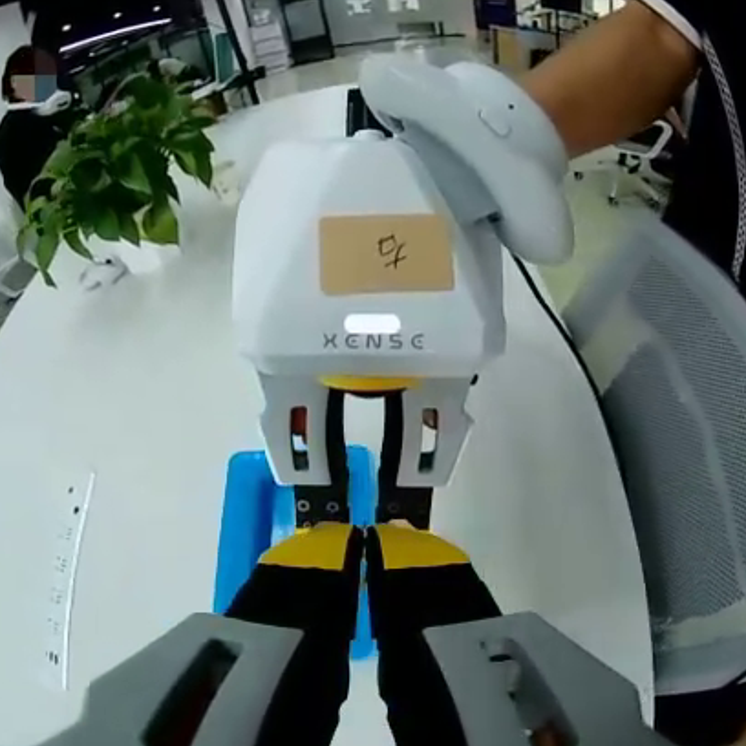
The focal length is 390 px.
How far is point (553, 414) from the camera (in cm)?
33.9
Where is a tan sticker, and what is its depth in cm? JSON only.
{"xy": [372, 253], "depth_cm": 7.0}
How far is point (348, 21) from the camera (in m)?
4.429
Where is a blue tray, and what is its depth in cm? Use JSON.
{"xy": [256, 505], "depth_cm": 32.2}
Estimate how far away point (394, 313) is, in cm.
7.0
